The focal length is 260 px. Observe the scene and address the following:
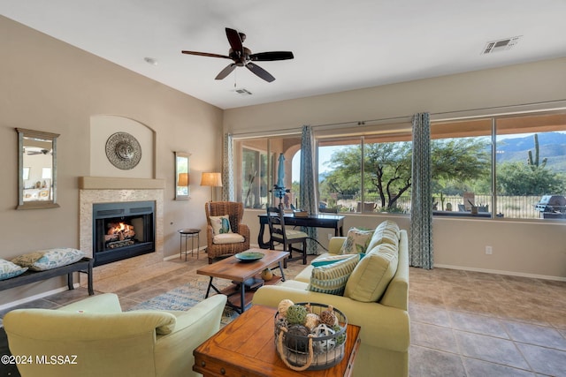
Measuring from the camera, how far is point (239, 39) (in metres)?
2.59

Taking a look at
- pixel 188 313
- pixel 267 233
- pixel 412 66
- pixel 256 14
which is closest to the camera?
pixel 188 313

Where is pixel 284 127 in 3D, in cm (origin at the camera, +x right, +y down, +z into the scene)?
(3, -129, 540)

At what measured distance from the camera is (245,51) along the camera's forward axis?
2857 mm

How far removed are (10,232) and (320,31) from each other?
418 centimetres

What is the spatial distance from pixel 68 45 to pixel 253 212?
13.1 feet

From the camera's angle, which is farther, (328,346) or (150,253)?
(150,253)

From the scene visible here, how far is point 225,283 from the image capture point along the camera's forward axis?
3.46 metres

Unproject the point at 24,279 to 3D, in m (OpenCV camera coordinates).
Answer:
(-2.61, 0.92, 2.58)

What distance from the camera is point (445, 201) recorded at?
14.1 ft

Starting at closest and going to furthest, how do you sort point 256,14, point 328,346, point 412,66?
point 328,346
point 256,14
point 412,66

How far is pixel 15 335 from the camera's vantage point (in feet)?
3.00

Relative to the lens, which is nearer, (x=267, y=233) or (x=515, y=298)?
(x=515, y=298)

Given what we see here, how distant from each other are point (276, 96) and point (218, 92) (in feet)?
3.71

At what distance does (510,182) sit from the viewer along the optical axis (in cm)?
396

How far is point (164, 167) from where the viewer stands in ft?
15.2

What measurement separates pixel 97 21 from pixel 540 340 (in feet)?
17.6

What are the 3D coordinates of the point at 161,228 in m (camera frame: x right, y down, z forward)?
(-2.15, 0.70, 4.54)

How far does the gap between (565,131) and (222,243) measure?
5.38 metres

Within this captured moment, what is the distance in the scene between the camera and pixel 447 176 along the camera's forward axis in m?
4.29

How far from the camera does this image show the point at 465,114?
13.3ft

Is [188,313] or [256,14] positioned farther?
[256,14]

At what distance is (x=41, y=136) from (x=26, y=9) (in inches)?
51.8
